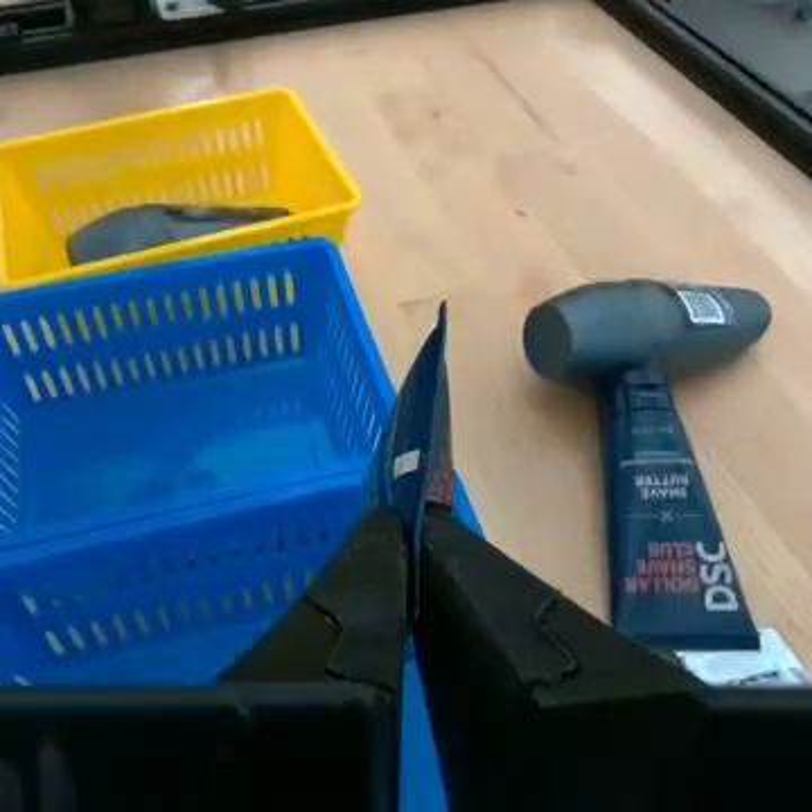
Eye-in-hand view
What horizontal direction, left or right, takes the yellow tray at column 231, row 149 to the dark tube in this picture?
Right.
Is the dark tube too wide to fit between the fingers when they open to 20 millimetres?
Yes.
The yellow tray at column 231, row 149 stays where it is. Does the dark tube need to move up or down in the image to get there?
Up.
